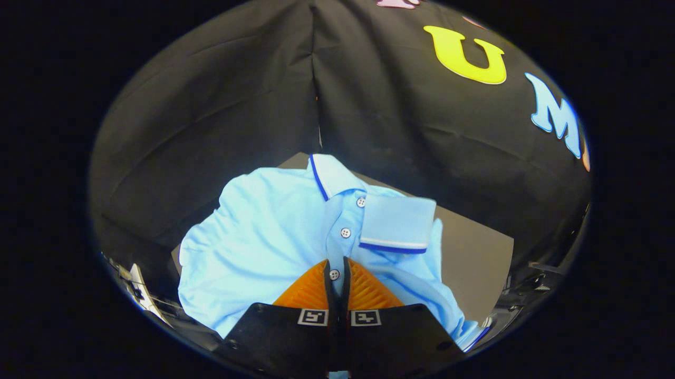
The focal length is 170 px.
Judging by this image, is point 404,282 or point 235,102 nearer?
point 404,282

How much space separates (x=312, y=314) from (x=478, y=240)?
194mm

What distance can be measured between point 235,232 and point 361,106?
677 millimetres

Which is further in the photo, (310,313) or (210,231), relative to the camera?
(210,231)

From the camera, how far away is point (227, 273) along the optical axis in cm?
13.1

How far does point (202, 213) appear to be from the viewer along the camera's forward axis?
0.584m

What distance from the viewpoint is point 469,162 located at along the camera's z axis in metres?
0.538

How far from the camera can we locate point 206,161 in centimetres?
49.8

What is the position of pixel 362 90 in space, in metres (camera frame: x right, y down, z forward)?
(0.076, -0.482, 0.559)

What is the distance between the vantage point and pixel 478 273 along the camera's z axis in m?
0.120

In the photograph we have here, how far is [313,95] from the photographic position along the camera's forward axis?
60.8 centimetres

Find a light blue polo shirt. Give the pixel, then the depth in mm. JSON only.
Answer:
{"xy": [263, 237], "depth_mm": 169}

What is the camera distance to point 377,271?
0.132 metres

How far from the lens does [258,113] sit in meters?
0.539

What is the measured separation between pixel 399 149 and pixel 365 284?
2.277 feet

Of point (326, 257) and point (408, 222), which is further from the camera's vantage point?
point (326, 257)

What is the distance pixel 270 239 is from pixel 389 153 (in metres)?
0.676

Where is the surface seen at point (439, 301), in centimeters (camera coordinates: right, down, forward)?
(7.7, 9.7, 9.6)
